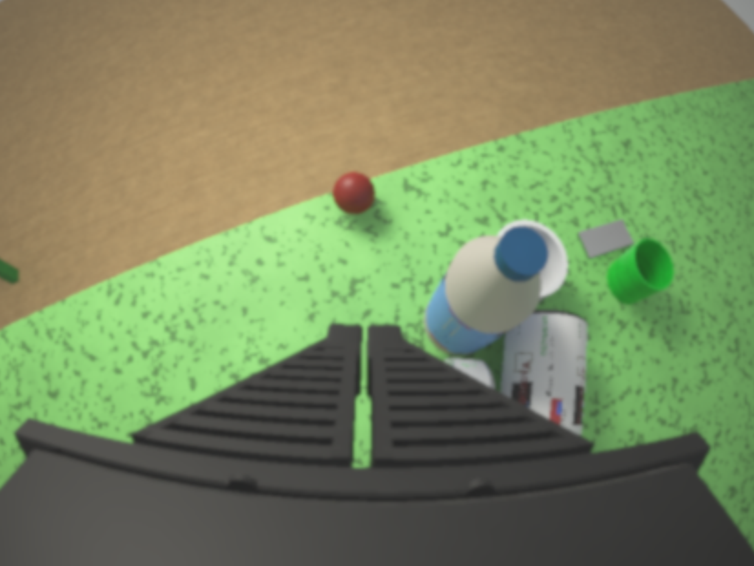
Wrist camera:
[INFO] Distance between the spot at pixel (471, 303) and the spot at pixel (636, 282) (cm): 21.9
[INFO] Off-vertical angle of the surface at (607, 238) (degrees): 90
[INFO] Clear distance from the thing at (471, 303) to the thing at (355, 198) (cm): 10.4
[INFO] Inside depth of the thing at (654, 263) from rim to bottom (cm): 4.9
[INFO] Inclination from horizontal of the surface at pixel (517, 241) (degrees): 0
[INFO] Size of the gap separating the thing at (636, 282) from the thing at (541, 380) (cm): 8.0
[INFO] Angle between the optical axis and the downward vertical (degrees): 19
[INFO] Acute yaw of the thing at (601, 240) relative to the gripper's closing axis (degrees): 17
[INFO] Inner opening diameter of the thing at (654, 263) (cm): 5.2
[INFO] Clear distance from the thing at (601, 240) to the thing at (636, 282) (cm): 1.2
